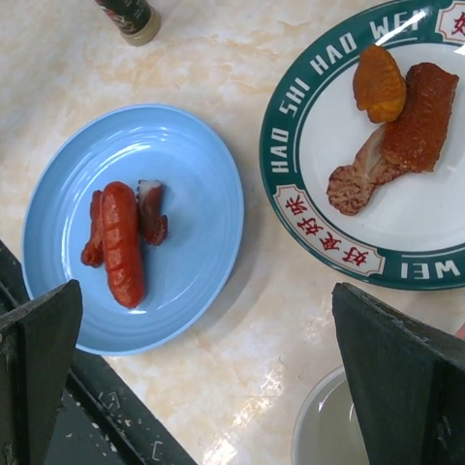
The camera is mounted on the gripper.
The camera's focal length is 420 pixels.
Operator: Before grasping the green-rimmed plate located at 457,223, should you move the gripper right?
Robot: Yes
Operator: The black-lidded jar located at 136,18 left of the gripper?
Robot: Yes
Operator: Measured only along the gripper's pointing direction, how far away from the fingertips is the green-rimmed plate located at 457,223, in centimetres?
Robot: Approx. 8.9 cm
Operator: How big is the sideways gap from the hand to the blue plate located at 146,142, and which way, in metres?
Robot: Left: 0.055 m
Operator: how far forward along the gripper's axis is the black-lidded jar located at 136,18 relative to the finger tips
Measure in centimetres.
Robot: Approx. 30.6 cm
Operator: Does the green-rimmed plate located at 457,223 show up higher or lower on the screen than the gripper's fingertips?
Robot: Higher
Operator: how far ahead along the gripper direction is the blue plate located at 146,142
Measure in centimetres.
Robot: Approx. 20.7 cm
